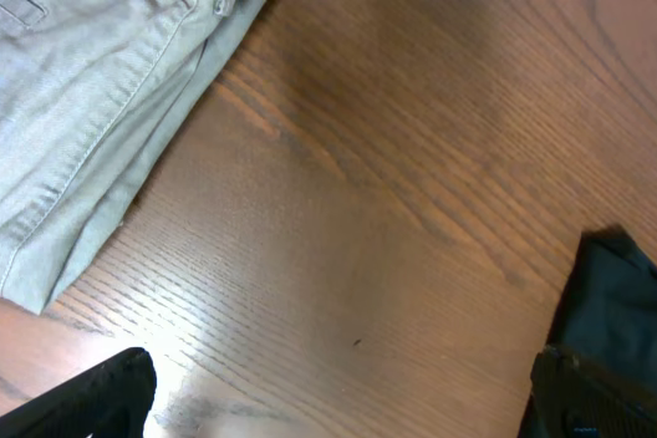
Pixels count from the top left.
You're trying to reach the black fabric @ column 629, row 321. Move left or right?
Right

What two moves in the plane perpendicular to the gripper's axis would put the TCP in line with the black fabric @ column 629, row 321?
Right: 264 mm / down: 173 mm

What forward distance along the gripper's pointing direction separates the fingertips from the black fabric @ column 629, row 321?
225 mm

